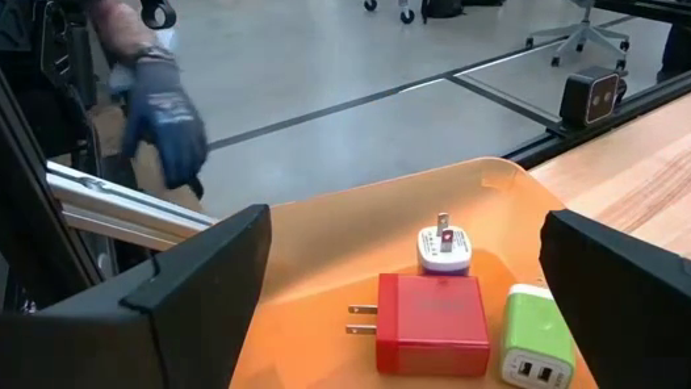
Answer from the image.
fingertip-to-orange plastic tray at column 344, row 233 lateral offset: 2.4 cm left.
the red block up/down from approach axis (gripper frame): 10.0 cm down.
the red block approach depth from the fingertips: 6.3 cm.
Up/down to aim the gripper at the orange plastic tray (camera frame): Down.
